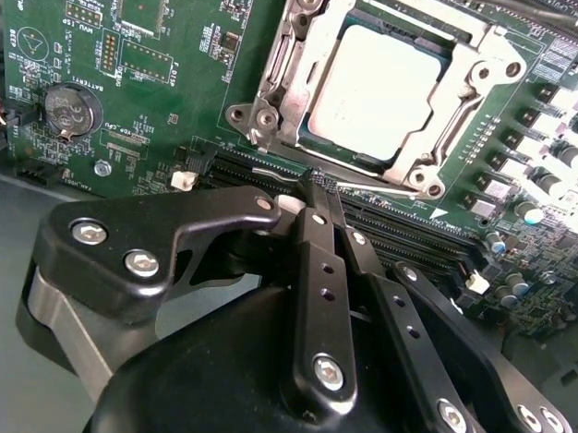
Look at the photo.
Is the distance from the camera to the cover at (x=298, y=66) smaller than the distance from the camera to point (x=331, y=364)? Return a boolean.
false

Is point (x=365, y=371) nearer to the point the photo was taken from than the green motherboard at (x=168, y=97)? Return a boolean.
true

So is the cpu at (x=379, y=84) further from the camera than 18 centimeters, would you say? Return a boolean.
false

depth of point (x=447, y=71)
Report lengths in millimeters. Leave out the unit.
135

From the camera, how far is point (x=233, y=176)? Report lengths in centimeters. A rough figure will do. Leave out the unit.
17

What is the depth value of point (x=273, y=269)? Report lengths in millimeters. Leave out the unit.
117

